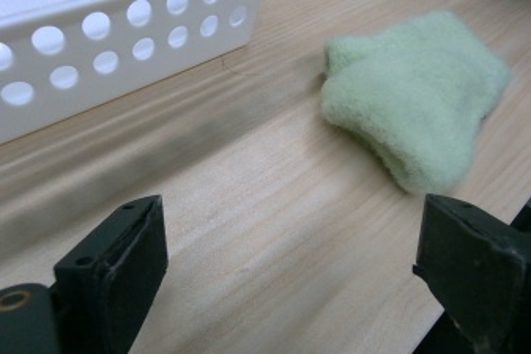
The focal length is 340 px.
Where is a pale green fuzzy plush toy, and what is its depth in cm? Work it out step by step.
Pixel: (418, 79)
Edge pixels: (357, 37), (473, 141)
Size in pixels = √((473 − 357)² + (141 − 37)²) = 156 px
Actual size ≈ 7.1 cm
Depth = focal length × actual size ÷ size in pixels = 340 × 7.1 ÷ 156 = 15.5 cm
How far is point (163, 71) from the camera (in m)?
0.145
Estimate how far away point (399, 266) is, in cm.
13.1
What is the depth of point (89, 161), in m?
0.127
